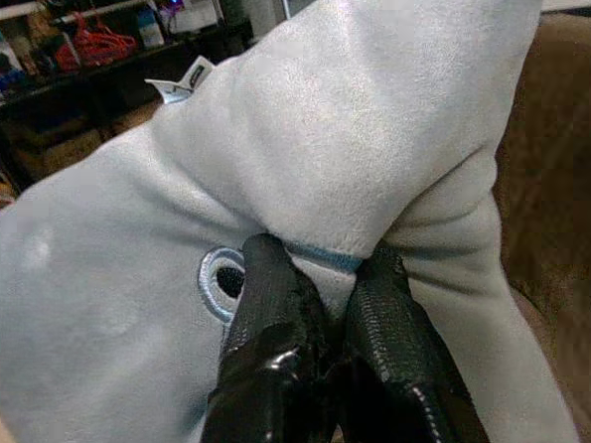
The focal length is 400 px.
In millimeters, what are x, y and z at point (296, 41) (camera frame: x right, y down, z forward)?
(0, -41, 90)

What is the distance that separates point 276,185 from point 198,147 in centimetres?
3.3

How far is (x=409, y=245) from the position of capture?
9.4 cm

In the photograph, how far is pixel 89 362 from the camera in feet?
0.373

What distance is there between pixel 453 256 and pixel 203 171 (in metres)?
0.066

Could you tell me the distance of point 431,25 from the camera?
75mm

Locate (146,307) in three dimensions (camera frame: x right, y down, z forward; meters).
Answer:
(-0.041, 0.024, 0.112)

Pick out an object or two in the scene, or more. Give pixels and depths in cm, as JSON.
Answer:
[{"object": "grey pillow", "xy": [147, 236], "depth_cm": 11.4}]

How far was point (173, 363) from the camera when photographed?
0.348 feet

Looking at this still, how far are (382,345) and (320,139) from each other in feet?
0.125

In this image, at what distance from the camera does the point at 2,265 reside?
127 mm

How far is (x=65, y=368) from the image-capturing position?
0.382ft

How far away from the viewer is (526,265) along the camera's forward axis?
616mm

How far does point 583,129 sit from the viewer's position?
0.515 meters

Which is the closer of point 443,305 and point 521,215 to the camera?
point 443,305

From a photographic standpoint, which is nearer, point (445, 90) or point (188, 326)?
point (445, 90)

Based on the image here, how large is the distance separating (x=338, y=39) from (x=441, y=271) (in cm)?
6.1

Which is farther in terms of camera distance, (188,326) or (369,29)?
(188,326)
